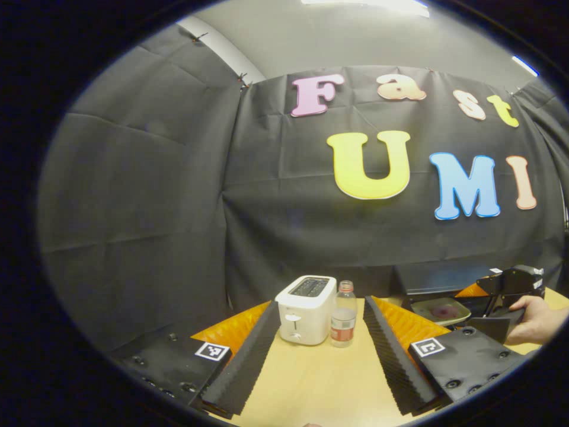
**Where along the depth axis is pixel 369,98, counting from the camera? Reply in plain English.**
Its depth is about 69.8 cm.

**Along the optical axis, what's the offset from pixel 166,189 to pixel 271,256? Reply in plain English.**
Pixel 271,256 is 23.2 cm farther back.

**Depth of pixel 226,181 from the viewer? Reply in plain English.**
Looks like 91.9 cm.

**I'd like the distance from the camera to pixel 469,214. Reply in plain English.**
It's roughly 49.7 cm from the lens.

**Pixel 166,189 to pixel 226,181, how far? Reply in plain English.**
That's roughly 35.5 cm.

**Determine whether pixel 403,89 is positioned at a distance of less than 30 cm from the camera. Reply YES or NO.**
NO

